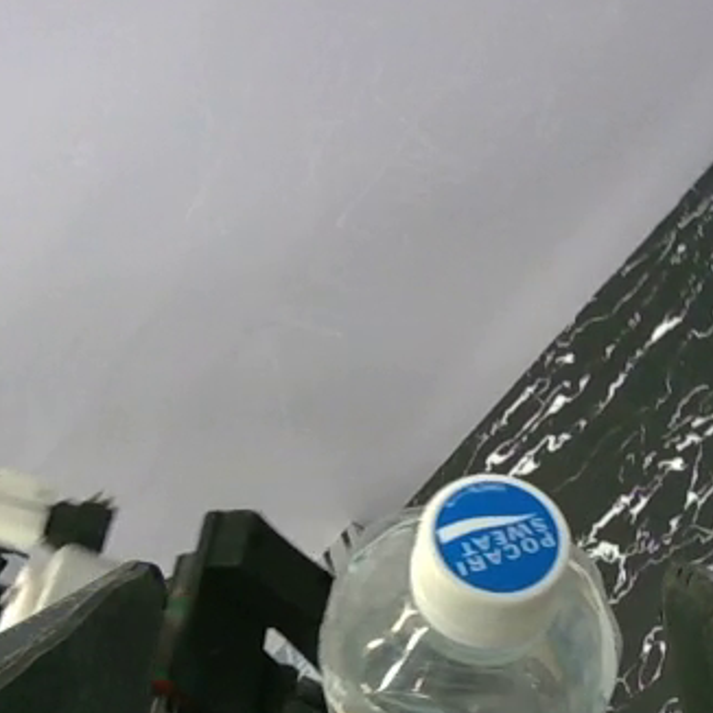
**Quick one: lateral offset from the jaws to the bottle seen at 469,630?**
Right: 0.010 m.

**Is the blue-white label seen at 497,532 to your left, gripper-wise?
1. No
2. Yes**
1.

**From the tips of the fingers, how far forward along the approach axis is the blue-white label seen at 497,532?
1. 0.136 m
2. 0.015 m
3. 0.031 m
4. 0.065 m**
2.

